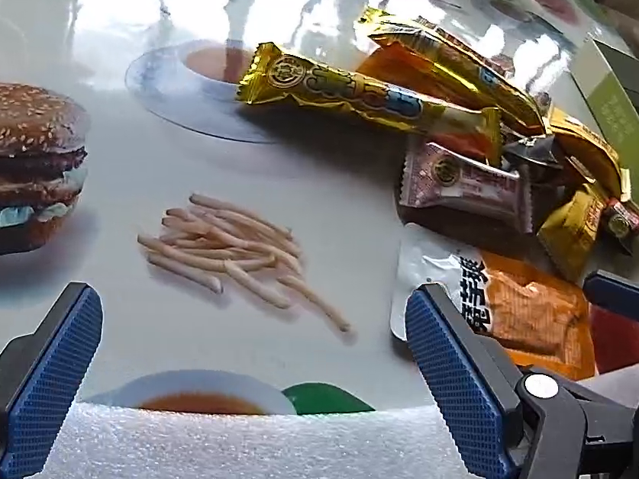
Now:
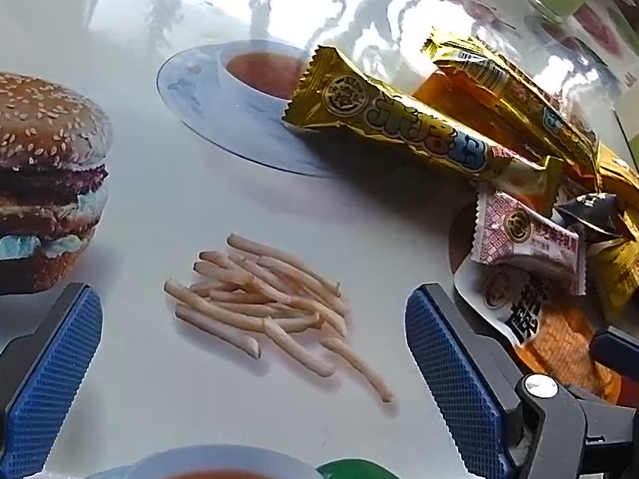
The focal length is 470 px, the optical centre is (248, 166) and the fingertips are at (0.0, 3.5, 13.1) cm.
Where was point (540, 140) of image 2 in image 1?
[478, 97]
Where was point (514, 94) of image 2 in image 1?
[447, 57]
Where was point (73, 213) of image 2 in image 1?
[60, 186]
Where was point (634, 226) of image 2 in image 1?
[586, 170]
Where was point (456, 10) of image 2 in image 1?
out of view
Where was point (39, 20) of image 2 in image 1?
[24, 39]
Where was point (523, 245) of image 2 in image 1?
[451, 189]
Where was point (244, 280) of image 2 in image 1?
[205, 230]
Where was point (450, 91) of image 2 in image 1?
[390, 64]
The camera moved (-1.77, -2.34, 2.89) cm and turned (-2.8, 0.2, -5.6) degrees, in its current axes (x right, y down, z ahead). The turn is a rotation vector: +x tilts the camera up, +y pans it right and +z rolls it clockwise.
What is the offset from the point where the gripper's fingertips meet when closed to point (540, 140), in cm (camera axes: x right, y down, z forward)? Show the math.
Match in image 1: (478, 97)
Lens distortion: too large to triangulate
Estimated depth ~ 20.6 cm
Right of the camera ~ 14.9 cm
Down from the camera ~ -1.3 cm
From the fingertips = (right, down, depth) - fingertips = (14.9, -1.3, 20.6) - (0.0, 3.5, 13.1) = (14.9, -4.8, 7.5) cm
If I closed now, would that point be between the fingertips? no
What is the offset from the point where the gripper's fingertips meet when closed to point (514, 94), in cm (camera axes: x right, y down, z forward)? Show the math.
Match in image 1: (447, 57)
Lens distortion: too large to triangulate
Estimated depth ~ 20.4 cm
Right of the camera ~ 13.2 cm
Down from the camera ~ -3.6 cm
From the fingertips = (right, down, depth) - fingertips = (13.2, -3.6, 20.4) - (0.0, 3.5, 13.1) = (13.2, -7.1, 7.3) cm
If I closed now, would that point be between the fingertips? no
